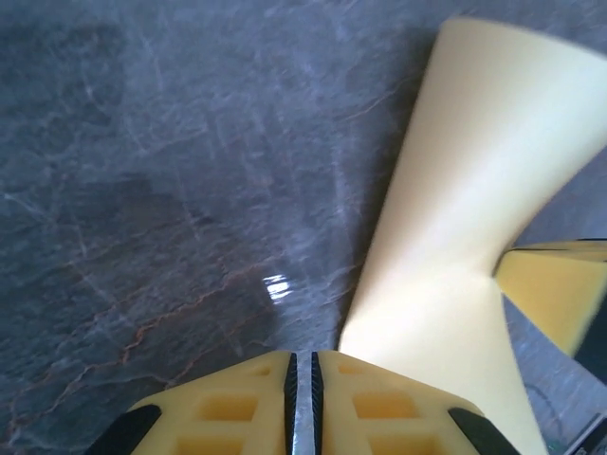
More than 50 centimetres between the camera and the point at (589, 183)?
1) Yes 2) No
2
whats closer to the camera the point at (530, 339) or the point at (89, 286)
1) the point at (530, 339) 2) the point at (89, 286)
2
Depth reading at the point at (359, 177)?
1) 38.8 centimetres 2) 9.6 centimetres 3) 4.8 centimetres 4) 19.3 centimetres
2
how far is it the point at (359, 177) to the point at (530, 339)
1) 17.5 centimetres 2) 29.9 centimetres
1
